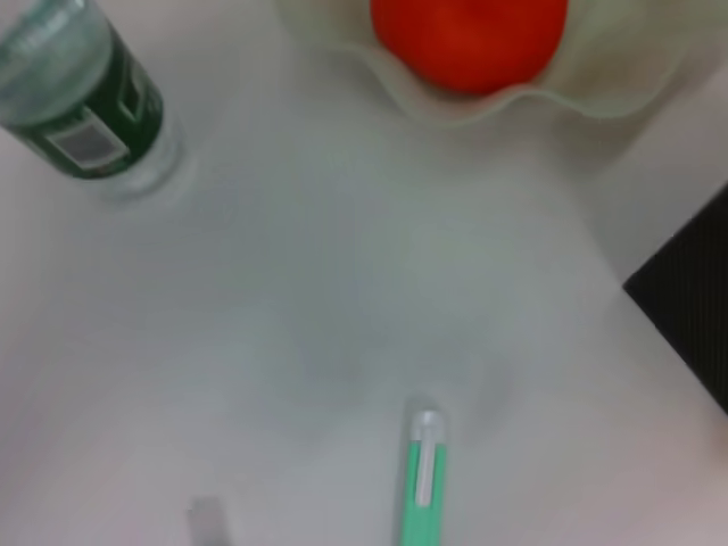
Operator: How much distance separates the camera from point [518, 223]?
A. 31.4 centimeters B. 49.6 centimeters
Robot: A.
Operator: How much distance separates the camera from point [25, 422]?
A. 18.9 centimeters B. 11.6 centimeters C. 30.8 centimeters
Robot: C.
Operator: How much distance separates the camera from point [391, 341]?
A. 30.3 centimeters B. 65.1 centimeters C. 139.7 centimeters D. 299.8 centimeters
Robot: A.
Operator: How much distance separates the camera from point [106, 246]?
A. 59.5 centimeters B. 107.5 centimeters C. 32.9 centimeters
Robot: C.
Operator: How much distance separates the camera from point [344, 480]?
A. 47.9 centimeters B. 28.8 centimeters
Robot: B.
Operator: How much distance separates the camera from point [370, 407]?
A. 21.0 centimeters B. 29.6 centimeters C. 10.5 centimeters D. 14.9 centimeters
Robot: B.
